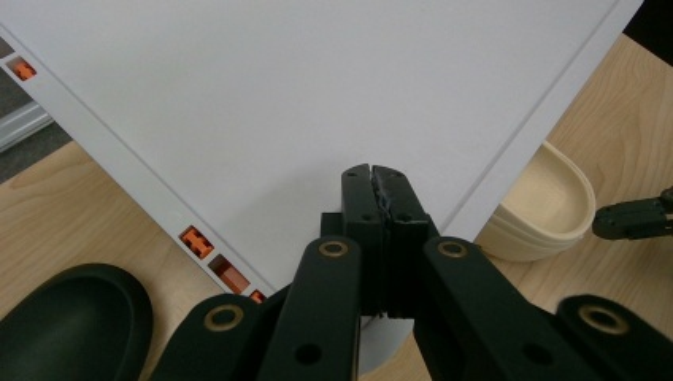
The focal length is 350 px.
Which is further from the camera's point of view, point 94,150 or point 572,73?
point 572,73

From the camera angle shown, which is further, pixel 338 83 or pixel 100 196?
pixel 100 196

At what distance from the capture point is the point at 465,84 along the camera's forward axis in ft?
0.44

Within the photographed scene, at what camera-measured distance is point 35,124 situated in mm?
1005

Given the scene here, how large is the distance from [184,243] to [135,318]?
0.16 m

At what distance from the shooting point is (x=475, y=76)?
13.8 centimetres

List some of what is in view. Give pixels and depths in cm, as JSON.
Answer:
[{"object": "white panel", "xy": [278, 102], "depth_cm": 12.2}]

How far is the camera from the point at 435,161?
0.12m

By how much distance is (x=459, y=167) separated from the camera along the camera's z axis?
0.398ft

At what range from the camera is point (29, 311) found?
0.695 ft

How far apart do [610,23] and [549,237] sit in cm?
14.0

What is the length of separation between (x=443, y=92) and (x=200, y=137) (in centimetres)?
9.0

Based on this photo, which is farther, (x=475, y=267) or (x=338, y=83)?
(x=338, y=83)

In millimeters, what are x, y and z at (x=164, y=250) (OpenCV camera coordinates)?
(-131, 45, 260)

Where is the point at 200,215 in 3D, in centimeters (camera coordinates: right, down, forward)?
(-4.1, 0.7, 10.3)

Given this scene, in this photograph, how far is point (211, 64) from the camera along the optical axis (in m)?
0.12

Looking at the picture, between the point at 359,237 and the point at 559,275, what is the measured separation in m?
0.29

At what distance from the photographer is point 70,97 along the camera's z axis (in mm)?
110
